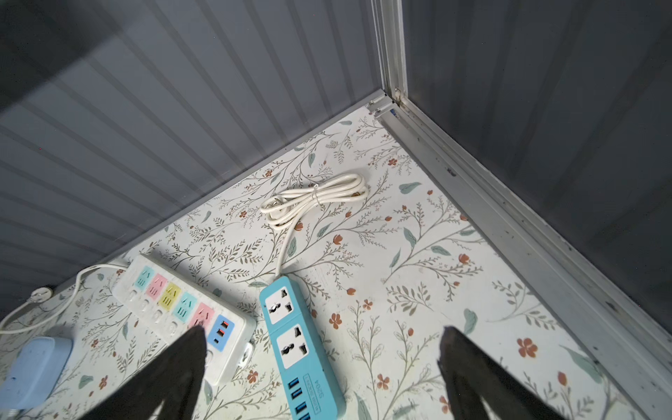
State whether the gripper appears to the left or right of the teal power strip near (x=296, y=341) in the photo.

Right.

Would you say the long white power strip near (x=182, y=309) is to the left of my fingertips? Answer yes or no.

Yes.

